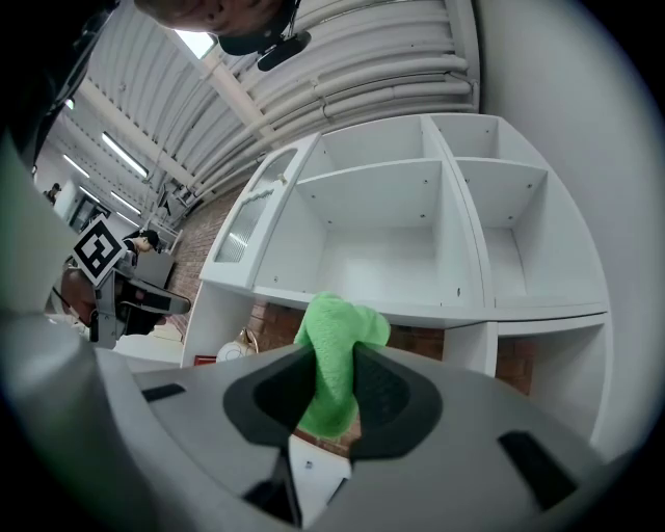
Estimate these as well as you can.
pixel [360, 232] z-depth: 0.568 meters.
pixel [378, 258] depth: 0.499 meters.
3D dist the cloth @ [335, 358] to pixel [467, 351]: 0.239 meters.
